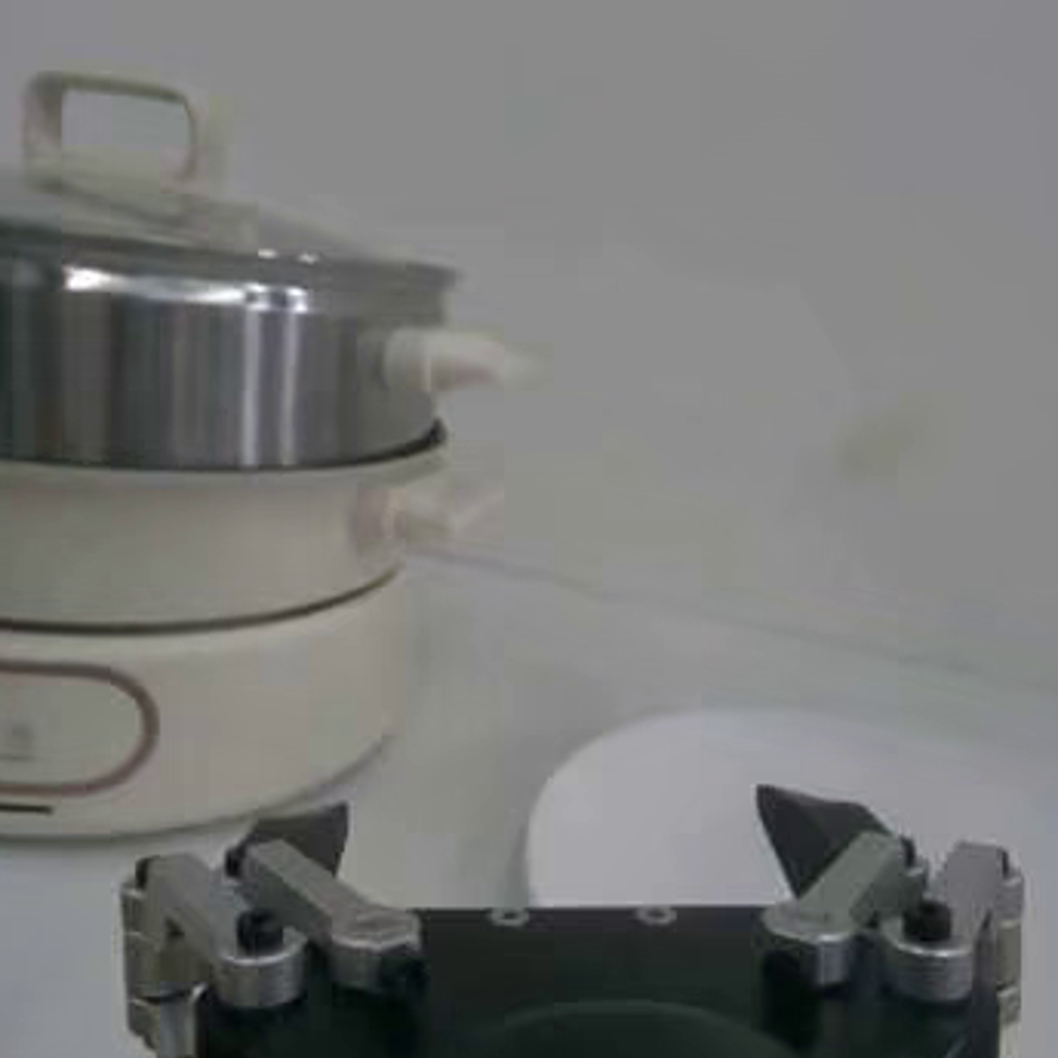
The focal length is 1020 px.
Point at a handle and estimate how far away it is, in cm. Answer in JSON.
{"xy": [56, 167], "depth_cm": 39.8}
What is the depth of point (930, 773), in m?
0.496
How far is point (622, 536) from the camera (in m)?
0.741
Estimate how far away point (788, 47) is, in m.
0.627
